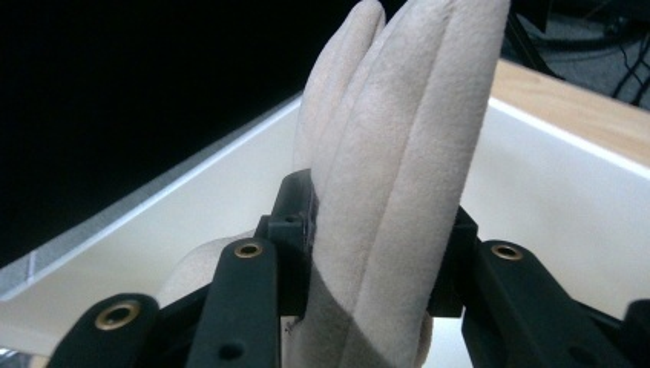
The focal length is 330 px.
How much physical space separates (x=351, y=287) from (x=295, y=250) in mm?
15

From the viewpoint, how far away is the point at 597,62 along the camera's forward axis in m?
1.143

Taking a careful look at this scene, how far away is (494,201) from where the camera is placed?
0.689 ft

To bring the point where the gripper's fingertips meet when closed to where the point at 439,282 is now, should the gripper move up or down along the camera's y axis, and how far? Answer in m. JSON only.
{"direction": "down", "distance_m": 0.017}

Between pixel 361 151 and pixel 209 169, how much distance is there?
0.162 m

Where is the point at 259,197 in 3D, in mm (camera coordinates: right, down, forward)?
(-47, 10, 242)

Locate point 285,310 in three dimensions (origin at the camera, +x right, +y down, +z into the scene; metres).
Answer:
(-0.009, 0.030, 0.079)

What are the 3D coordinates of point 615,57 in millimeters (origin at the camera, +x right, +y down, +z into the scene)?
(995, -431, 1133)

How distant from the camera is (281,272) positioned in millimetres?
77

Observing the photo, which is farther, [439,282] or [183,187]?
[183,187]

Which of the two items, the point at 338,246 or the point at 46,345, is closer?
the point at 338,246

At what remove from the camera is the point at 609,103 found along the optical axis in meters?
0.316

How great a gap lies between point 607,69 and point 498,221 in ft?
4.240

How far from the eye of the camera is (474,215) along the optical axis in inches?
9.47

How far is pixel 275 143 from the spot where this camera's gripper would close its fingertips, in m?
0.123

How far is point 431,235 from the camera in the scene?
6.5cm

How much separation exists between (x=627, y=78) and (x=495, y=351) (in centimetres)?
142.8

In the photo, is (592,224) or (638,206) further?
(592,224)

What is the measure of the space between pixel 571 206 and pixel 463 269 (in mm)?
118

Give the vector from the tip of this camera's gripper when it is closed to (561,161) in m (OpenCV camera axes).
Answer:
(0.096, -0.016, 0.034)

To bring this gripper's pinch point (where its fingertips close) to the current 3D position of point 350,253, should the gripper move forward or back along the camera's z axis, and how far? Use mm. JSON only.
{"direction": "back", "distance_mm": 44}

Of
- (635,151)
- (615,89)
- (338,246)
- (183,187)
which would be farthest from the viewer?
(615,89)

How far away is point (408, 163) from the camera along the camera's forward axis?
0.206ft

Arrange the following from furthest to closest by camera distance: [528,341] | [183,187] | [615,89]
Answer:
1. [615,89]
2. [183,187]
3. [528,341]

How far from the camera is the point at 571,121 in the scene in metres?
0.315

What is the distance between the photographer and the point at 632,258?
5.80 inches

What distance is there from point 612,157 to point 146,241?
24.3 cm
